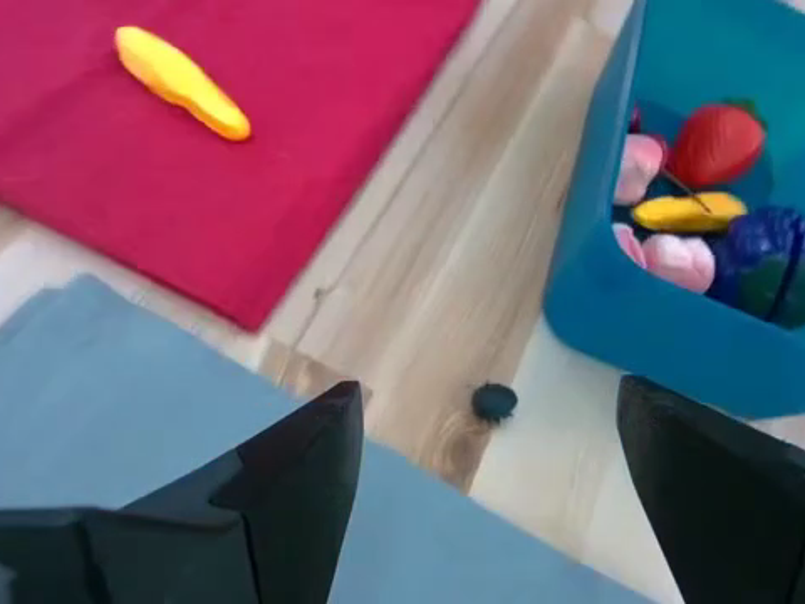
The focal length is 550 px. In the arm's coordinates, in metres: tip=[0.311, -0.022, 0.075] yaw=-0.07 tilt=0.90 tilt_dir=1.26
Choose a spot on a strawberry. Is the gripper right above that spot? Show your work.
Strawberry: pixel (718, 145)
Where the gripper would land: (397, 485)
Offset right in the image ≈ 0.141 m
Offset up in the image ≈ 0.155 m
Image right, in the arm's axes = (cos(yaw), sin(yaw)) = (cos(-0.07), sin(-0.07)) = (0.998, -0.070)
Image up, in the arm's axes = (-sin(yaw), cos(yaw)) = (0.070, 0.998)
Move = offset right × image right + offset up × image up = 0.141 × (0.998, -0.070) + 0.155 × (0.070, 0.998) = (0.152, 0.145) m
Goal = tip + move = (0.311, -0.022) + (0.152, 0.145) = (0.463, 0.123) m
Length of the move = √(0.152² + 0.145²) = 0.210 m
Lined up (within 0.02 m)? 0.210 ≥ 0.02, so no
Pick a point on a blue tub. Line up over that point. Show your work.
Blue tub: pixel (706, 51)
Where the gripper would land: (397, 485)
Offset right in the image ≈ 0.141 m
Offset up in the image ≈ 0.208 m
Image right, in the arm's axes = (cos(yaw), sin(yaw)) = (cos(-0.07), sin(-0.07)) = (0.998, -0.070)
Image up, in the arm's axes = (-sin(yaw), cos(yaw)) = (0.070, 0.998)
Move = offset right × image right + offset up × image up = 0.141 × (0.998, -0.070) + 0.208 × (0.070, 0.998) = (0.155, 0.198) m
Goal = tip + move = (0.311, -0.022) + (0.155, 0.198) = (0.466, 0.176) m
Length of the move = √(0.155² + 0.198²) = 0.251 m
Lined up before the move (within 0.02 m)? 0.251 ≥ 0.02, so no
